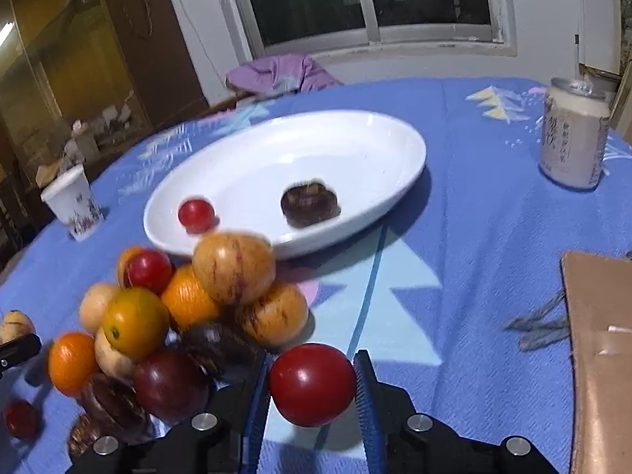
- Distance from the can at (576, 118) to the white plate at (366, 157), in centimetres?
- 20.5cm.
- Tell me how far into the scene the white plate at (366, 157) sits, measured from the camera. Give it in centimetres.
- 31.0cm.
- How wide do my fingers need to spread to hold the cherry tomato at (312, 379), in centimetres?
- 2.9cm.
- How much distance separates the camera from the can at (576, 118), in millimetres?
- 180mm.
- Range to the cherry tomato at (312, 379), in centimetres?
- 10.2cm.
